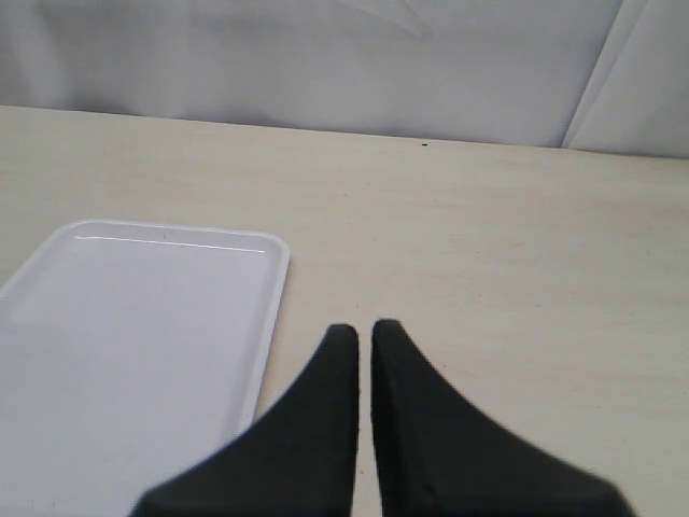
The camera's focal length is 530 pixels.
farther item, the spot at pixel (384, 455) vs the spot at pixel (234, 212) ... spot at pixel (234, 212)
measured depth of the spot at pixel (271, 130) (centimetres) ... 66.9
the spot at pixel (545, 207)–the spot at pixel (384, 455) distance (centimetres) ... 50.5
nearest pick (the spot at pixel (160, 259), the spot at pixel (679, 51)) ... spot at pixel (160, 259)
the spot at pixel (70, 171) z-depth (centimetres) ... 55.4
range to the spot at pixel (545, 207) (centimetres) ... 55.4
